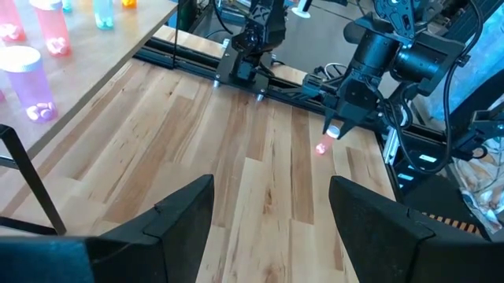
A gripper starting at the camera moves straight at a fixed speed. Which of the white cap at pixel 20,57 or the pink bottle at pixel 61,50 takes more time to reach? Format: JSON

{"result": "the pink bottle"}

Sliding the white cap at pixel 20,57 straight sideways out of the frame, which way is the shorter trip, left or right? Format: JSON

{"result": "left"}

